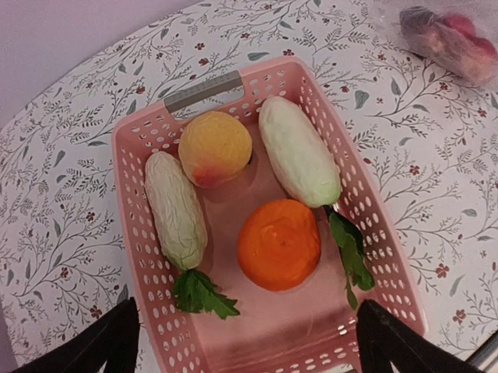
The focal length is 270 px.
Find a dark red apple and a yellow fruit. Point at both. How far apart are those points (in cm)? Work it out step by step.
Dark red apple: at (454, 22), depth ≈ 24.0 cm
Yellow fruit: at (215, 148), depth ≈ 23.8 cm
Difference across the image ≈ 36.6 cm
Depth difference = 24.0 - 23.8 = 0.2 cm
Straight-line distance = √(difference across the image² + depth difference²) = √(36.6² + 0.2²) = 36.6 cm
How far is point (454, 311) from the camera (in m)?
0.21
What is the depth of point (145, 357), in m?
0.24
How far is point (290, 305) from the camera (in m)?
0.24
